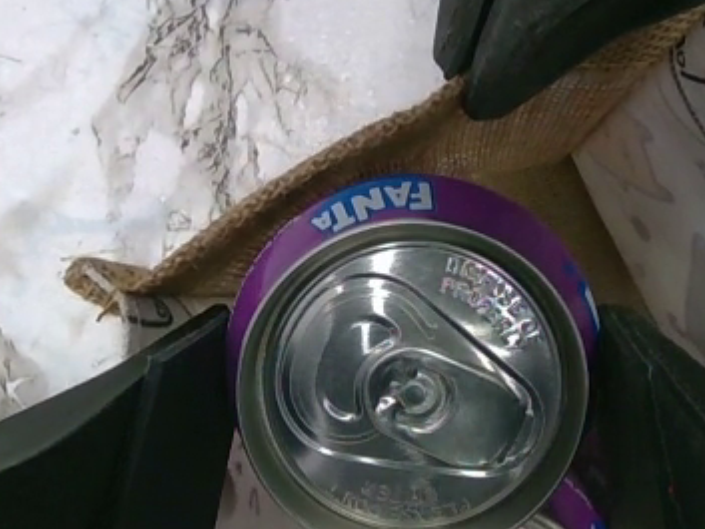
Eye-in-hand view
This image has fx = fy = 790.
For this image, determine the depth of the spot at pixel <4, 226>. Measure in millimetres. Approx. 303 mm
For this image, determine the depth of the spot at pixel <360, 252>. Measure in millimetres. Approx. 120 mm
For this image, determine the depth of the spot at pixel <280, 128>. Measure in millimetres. Approx. 297 mm
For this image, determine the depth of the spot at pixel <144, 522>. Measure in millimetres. Approx. 101 mm
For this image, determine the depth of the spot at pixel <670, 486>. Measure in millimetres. Approx. 90 mm
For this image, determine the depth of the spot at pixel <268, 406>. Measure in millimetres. Approx. 123 mm
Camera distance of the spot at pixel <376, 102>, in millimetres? Approx. 295 mm
